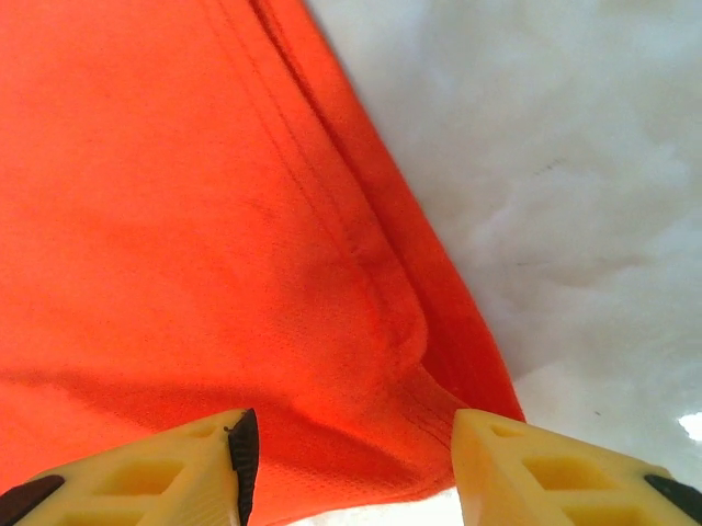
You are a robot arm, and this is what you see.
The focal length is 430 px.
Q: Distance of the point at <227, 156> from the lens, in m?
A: Close to 0.140 metres.
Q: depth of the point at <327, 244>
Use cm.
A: Somewhere near 12.7 centimetres.
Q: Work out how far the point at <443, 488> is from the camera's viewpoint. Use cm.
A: Depth: 11.9 centimetres.
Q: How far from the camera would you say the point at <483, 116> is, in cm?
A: It's 11.1 centimetres away.
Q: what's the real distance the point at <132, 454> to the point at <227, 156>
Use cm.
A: approx 9.7 centimetres
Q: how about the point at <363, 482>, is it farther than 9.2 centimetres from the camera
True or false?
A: true
